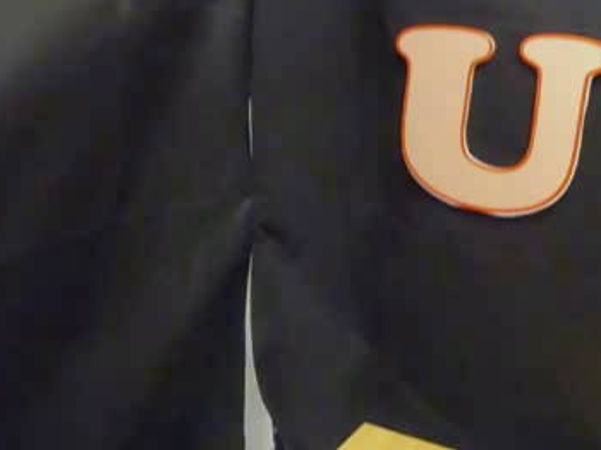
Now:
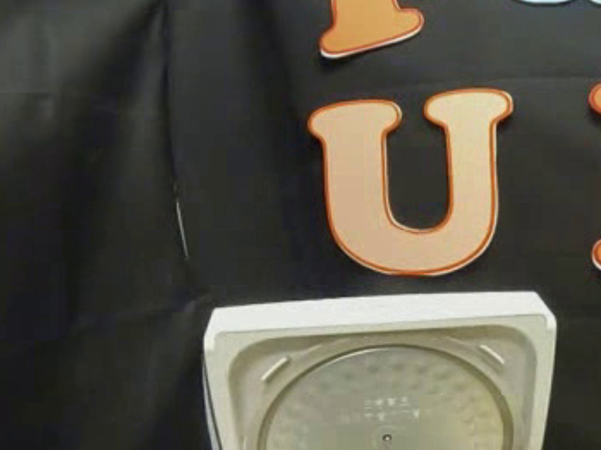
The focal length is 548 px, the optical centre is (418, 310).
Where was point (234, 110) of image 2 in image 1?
[323, 19]
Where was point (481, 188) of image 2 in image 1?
[564, 138]
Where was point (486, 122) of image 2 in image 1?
[583, 73]
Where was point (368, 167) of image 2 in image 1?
[451, 95]
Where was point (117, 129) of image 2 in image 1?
[197, 26]
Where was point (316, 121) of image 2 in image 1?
[405, 39]
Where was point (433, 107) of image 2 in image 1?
[530, 47]
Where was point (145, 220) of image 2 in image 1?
[213, 120]
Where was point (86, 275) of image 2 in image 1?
[143, 172]
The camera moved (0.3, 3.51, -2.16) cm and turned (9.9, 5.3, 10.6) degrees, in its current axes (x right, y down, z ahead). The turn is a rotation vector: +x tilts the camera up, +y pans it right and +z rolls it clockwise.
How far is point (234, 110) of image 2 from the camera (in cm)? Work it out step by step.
In image 1: (323, 19)
Lens distortion: too large to triangulate
Depth: about 91.1 cm
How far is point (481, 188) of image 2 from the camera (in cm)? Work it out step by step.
In image 1: (564, 138)
Lens distortion: too large to triangulate
Depth: about 78.0 cm
